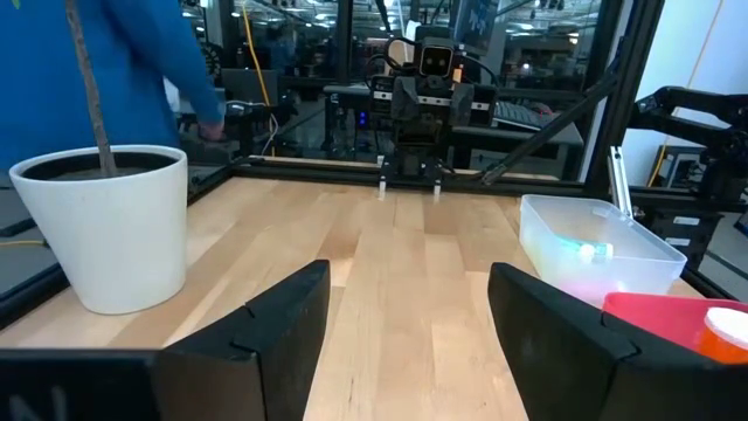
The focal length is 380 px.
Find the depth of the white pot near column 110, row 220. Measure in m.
0.316

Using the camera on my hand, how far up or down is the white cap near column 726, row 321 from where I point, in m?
0.117 down

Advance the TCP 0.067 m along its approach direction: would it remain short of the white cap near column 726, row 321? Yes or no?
Yes

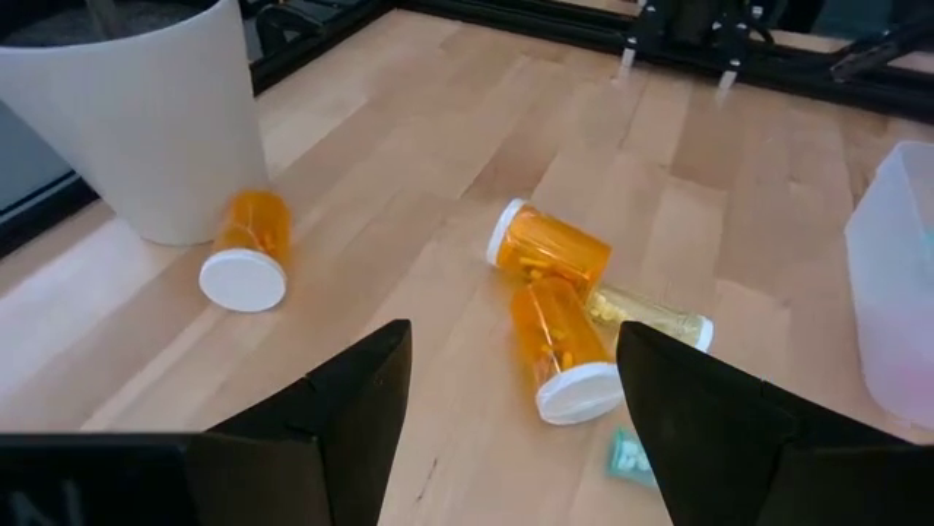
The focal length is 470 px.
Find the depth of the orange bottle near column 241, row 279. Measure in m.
0.267

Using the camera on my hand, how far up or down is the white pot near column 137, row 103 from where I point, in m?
0.053 up

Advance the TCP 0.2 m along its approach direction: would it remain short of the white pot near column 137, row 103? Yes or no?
No

